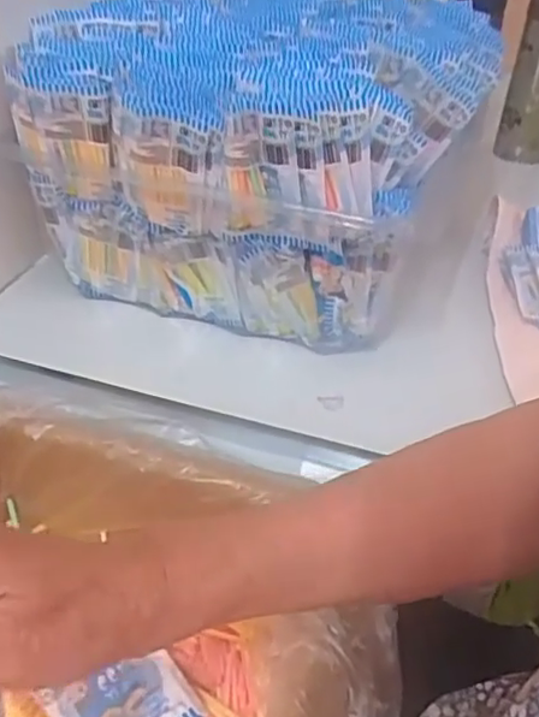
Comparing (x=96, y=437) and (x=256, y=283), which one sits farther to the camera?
(x=256, y=283)

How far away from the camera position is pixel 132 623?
0.864 feet

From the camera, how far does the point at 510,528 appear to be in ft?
1.040

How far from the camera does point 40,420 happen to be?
470 mm

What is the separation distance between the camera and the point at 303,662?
1.144ft

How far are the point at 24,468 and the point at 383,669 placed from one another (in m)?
0.263

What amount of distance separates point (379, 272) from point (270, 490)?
186 mm

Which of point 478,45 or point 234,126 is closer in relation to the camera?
point 234,126

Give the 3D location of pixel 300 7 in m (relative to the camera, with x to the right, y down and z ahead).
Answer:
(0.029, -0.334, 0.690)

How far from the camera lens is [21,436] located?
1.532 ft

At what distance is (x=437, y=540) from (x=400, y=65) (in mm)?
391

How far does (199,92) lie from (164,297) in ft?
0.576

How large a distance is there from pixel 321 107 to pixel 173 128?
10.2cm

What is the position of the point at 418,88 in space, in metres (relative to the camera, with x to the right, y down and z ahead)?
(0.116, -0.210, 0.560)

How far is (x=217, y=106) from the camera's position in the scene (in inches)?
18.87

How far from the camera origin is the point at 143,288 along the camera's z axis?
0.602 meters

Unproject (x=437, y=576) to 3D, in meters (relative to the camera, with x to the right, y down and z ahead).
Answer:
(0.075, 0.097, 0.319)

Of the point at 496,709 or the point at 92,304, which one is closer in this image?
the point at 496,709

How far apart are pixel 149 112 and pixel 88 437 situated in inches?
8.51

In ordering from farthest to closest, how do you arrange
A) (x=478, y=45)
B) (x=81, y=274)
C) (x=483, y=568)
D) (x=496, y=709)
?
(x=478, y=45) → (x=81, y=274) → (x=496, y=709) → (x=483, y=568)

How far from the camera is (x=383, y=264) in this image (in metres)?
0.528

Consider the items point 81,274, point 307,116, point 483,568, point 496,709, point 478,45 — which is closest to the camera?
point 483,568

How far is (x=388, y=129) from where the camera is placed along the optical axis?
1.698 feet
